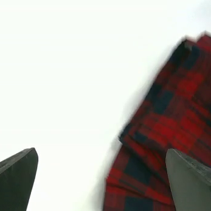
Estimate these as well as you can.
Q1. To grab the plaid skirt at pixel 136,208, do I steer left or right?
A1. right

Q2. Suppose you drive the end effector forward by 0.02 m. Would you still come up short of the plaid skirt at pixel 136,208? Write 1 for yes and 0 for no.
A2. 1

